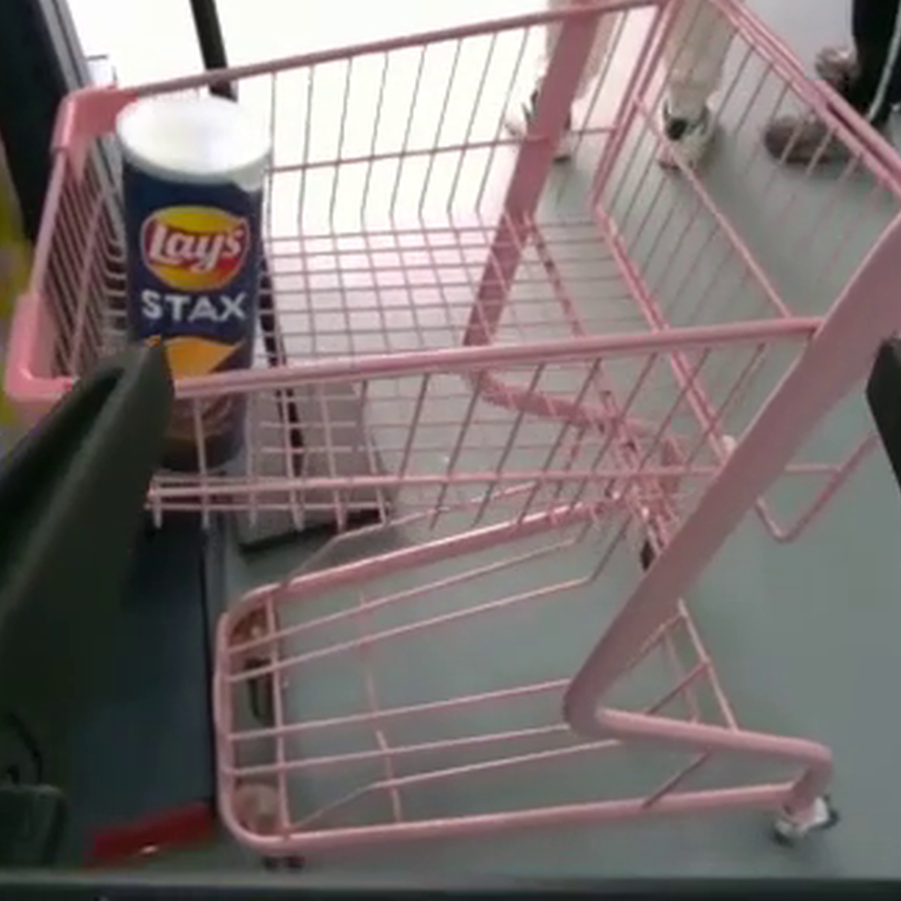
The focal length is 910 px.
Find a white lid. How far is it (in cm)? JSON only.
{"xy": [192, 140], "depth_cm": 40.2}
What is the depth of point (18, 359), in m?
0.422
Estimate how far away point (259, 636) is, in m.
1.038
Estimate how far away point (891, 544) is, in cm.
129.4
